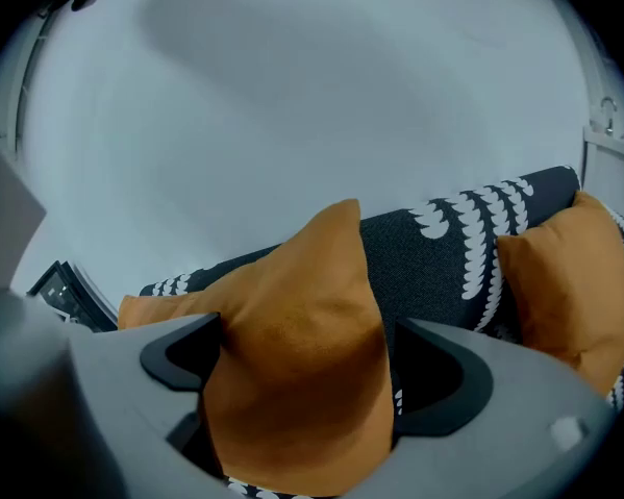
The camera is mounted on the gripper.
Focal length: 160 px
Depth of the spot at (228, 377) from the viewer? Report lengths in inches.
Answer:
About 3.4 in from the camera.
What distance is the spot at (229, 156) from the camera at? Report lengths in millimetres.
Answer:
I'd estimate 199 mm.
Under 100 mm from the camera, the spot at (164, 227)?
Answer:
no
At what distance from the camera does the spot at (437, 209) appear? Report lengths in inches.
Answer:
I'd say 7.6 in.
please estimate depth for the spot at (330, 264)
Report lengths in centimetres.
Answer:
Around 9.7 cm.
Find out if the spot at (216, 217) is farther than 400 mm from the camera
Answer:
no
